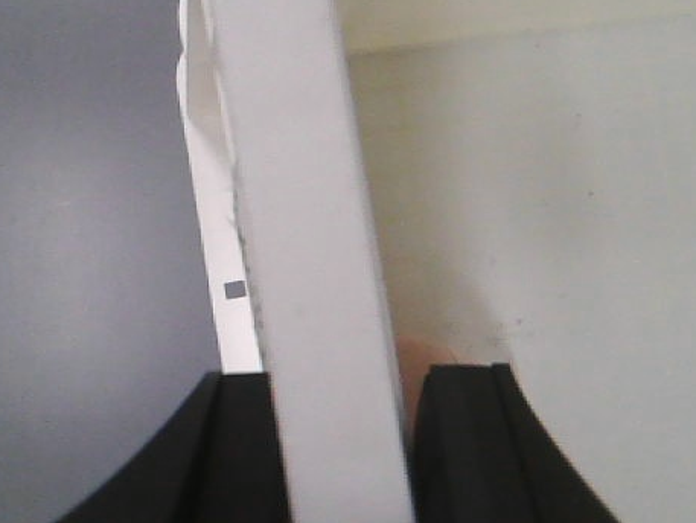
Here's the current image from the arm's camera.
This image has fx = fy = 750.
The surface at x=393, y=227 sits 329 millimetres from the camera.
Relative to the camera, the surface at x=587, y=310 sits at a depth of 342 millimetres.
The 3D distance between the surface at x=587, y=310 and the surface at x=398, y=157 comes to 111 millimetres.
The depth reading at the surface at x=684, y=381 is 346 millimetres.
